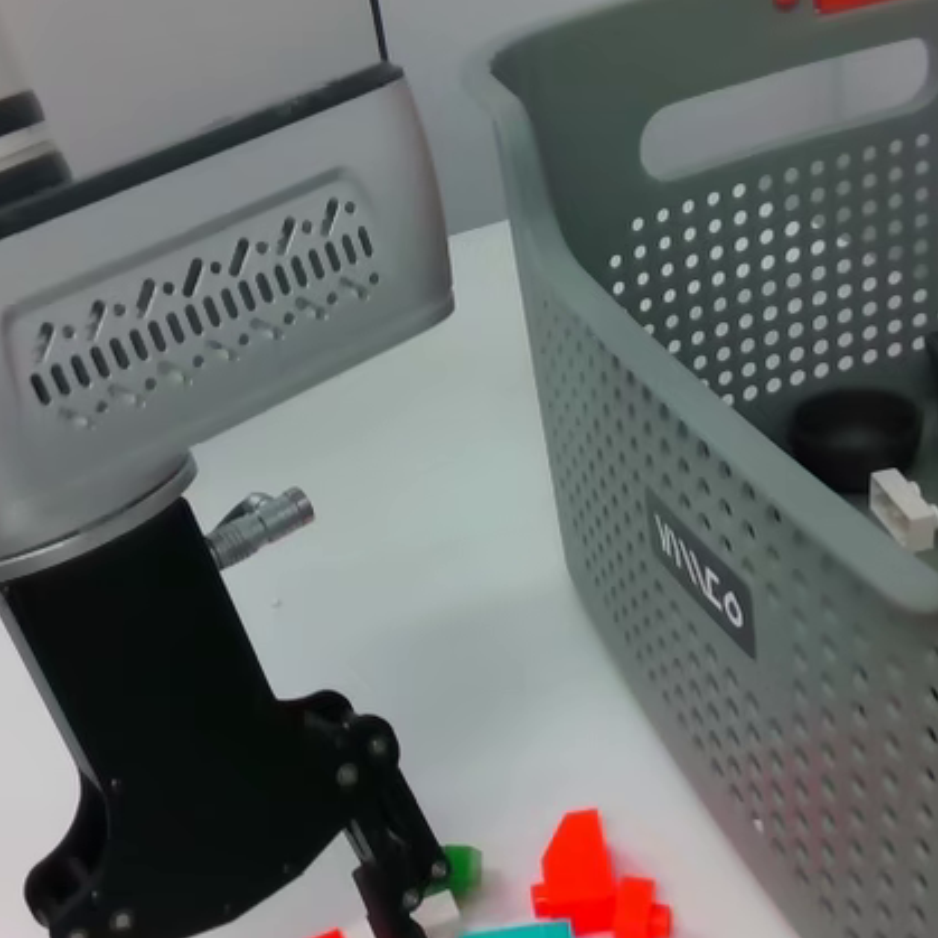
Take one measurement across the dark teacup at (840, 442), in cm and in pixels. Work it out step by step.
Real span ≈ 4.6 cm
Edges: (789, 442), (918, 442)
Apparent span = 918 − 789 = 129 px
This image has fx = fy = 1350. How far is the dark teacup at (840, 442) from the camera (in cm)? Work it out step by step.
Distance = focal length × real span / apparent span = 1350 × 4.6 / 129 = 48.1 cm
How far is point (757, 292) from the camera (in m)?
0.506
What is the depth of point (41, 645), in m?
0.267
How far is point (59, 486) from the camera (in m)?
0.248
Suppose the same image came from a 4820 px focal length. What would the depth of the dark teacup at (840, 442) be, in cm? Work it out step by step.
Distance = focal length × real span / apparent span = 4820 × 4.6 / 129 = 171.9 cm
